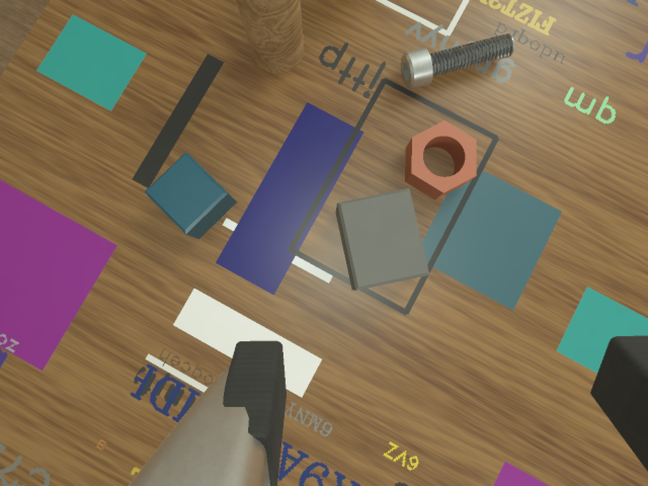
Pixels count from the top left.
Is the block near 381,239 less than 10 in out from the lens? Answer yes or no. Yes.
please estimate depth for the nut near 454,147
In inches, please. 8.5 in.
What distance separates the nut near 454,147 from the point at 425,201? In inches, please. 1.2 in.
